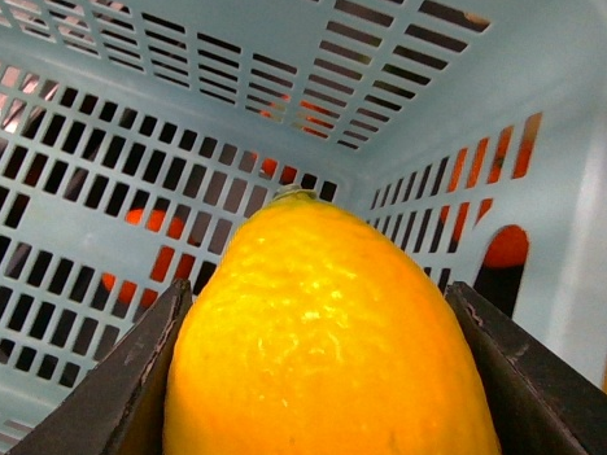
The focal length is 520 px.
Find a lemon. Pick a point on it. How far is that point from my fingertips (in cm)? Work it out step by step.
Where the fingertips would meet: pixel (315, 301), depth ≈ 10.0 cm
Lemon: pixel (327, 375), depth ≈ 6.6 cm
Forward = object depth - fingertip depth = 6.6 - 10.0 = -3.4 cm
Right of the fingertips ≈ -0.1 cm
Down from the fingertips ≈ 0.2 cm
Straight-line distance = sqrt(forward^2 + right^2 + down^2) = sqrt((-3.4)^2 + (-0.1)^2 + 0.2^2) = 3.4 cm
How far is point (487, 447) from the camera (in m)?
0.07
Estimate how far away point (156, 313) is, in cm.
8.1
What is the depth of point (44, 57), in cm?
33.1
